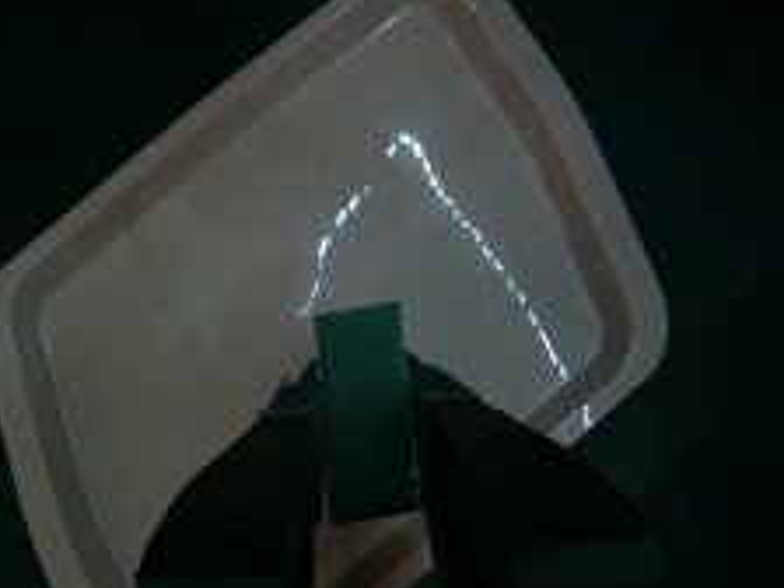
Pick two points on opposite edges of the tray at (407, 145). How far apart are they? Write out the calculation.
Physical span ≈ 21.7 cm
Opposite edges: (16, 478), (588, 133)
Apparent span = √((588 − 16)² + (478 − 133)²) = 668 px
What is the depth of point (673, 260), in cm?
19.3
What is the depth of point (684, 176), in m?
0.198
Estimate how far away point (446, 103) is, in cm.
20.7
